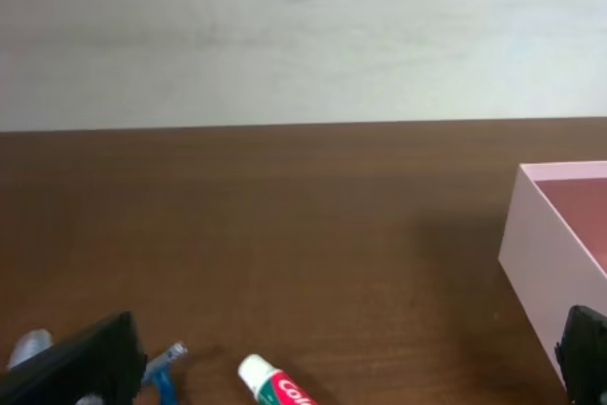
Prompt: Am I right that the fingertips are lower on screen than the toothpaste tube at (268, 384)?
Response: No.

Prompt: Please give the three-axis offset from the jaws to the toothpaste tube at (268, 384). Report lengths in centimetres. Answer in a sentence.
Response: It's 4.8 centimeters left, 14.2 centimeters down and 9.9 centimeters forward.

